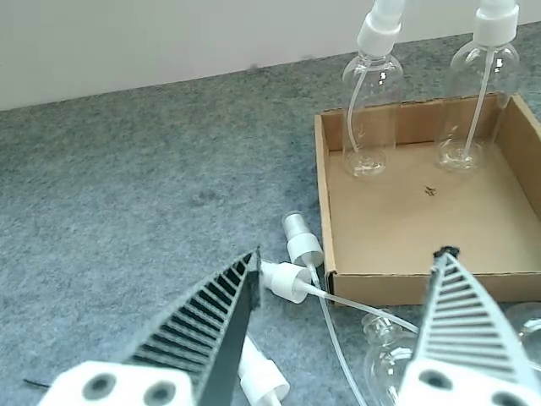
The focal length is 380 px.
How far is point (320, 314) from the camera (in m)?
0.245
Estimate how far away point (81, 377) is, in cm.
7.5
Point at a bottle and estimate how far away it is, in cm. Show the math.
Pixel: (373, 78)
Opposite edges: (344, 88), (402, 88)
Size in the image = 402 - 344 = 58 px
Real size ≈ 4.0 cm
Distance from the camera = focal length · real size / size in the image = 380 · 4.0 / 58 = 26.2 cm
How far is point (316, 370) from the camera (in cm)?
22.3
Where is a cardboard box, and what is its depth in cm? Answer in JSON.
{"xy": [384, 226], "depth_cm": 27.8}
